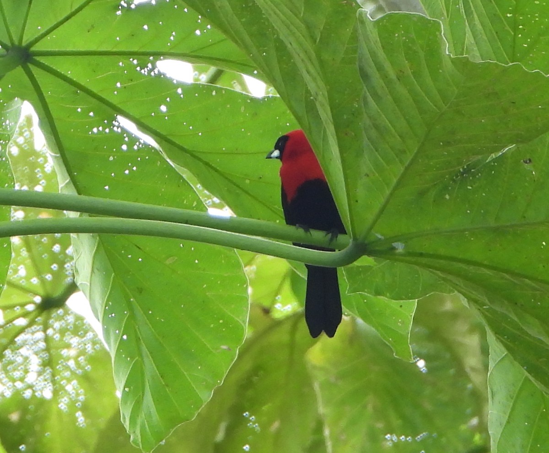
What's the depth to the bird seen at 314,216? I need it in meters. Digits only.
0.917
Which is at less depth: the surface at 50,267 or the surface at 369,230?
surface at 369,230
Along the viewing direction, how far away is the surface at 343,168? I need it in meters. Digits only.
0.627
How far back from the lens is the surface at 460,88? I need it in meters. Digits only.
0.574
